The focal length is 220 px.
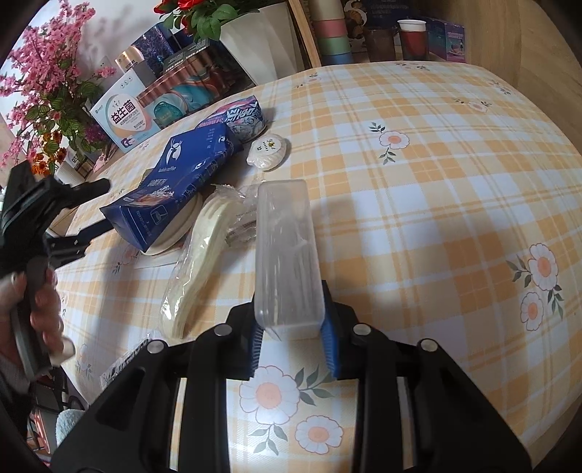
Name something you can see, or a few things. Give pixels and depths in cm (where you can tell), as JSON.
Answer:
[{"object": "checked tablecloth", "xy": [436, 181], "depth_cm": 14.9}, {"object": "small round white packet", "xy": [267, 151], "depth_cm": 20.9}, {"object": "clear plastic box", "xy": [286, 250]}, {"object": "pale round disc", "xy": [180, 227], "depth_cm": 18.4}]

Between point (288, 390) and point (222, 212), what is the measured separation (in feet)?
0.386

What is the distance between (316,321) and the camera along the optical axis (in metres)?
0.079

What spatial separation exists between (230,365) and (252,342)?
1.2 centimetres

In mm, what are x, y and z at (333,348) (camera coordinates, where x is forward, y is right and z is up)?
(69, 15, -40)

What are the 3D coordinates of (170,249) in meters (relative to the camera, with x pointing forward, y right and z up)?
(0.192, -0.115, -0.015)

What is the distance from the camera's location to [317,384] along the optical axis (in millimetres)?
104

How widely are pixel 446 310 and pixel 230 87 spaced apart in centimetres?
63.5

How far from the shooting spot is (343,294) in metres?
0.129

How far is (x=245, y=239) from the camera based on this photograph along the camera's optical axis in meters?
0.171

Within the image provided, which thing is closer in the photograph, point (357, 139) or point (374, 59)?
point (357, 139)

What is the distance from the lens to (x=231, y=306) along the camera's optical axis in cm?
14.7

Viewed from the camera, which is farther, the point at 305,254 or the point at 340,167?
the point at 340,167

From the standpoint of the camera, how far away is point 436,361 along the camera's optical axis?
54mm

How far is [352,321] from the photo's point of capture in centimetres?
8.0

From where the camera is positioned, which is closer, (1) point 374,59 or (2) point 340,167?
(2) point 340,167

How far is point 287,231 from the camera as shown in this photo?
0.099 m

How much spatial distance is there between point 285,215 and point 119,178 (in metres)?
0.504
